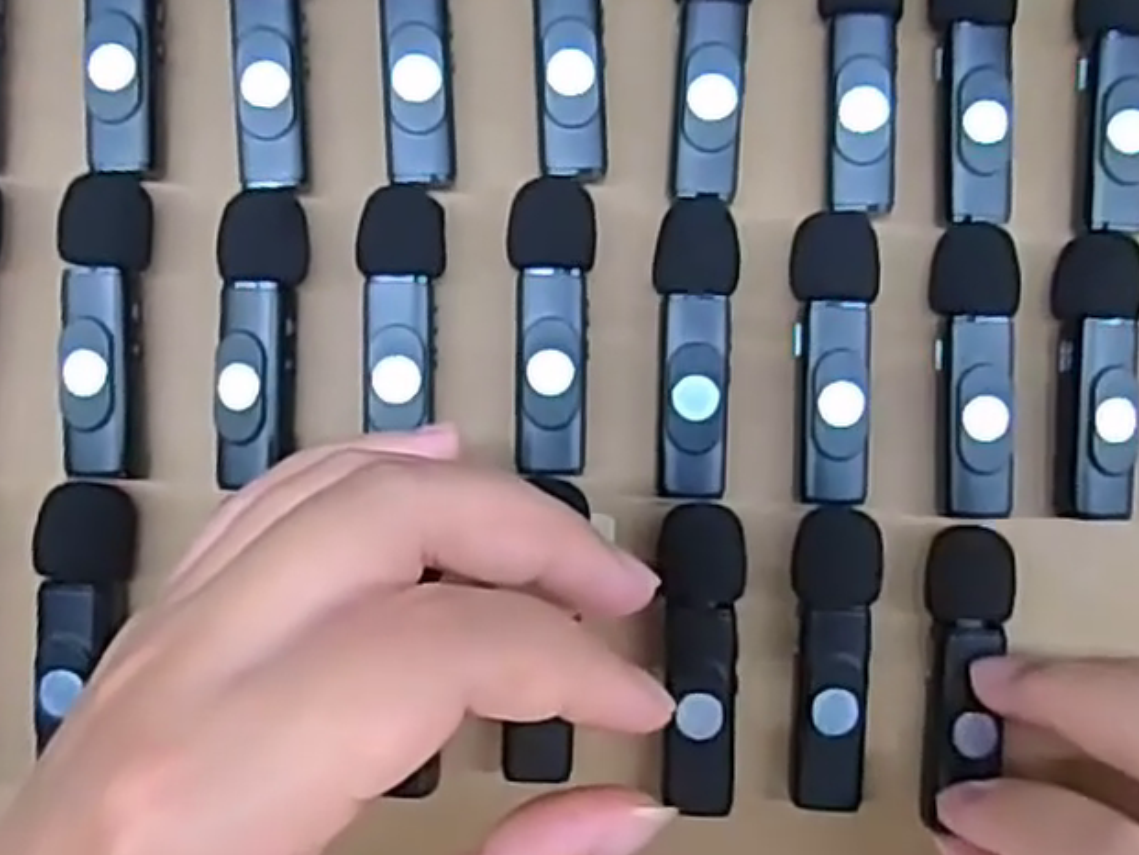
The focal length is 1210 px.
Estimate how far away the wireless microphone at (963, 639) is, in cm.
26.5
